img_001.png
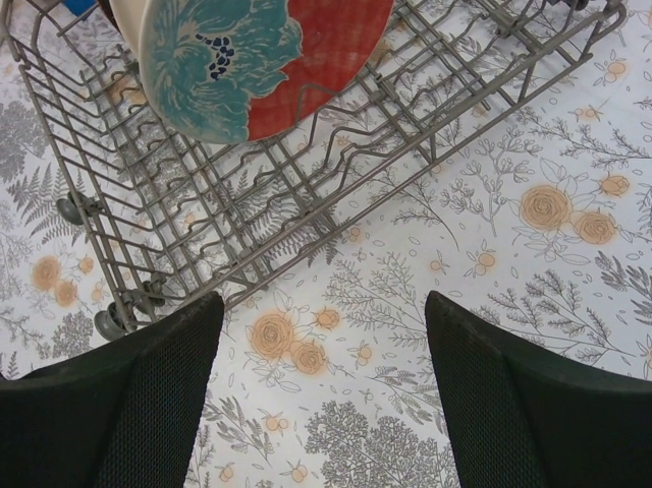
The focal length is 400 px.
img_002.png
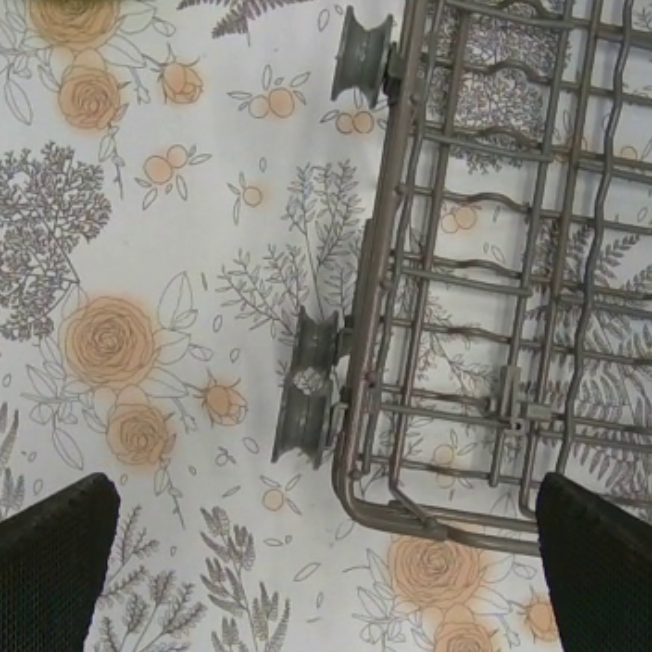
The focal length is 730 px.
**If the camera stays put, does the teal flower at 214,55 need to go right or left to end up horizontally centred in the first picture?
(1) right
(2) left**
1

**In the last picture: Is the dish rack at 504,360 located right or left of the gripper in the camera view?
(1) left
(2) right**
2

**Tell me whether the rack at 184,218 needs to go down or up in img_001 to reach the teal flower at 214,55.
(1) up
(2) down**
1

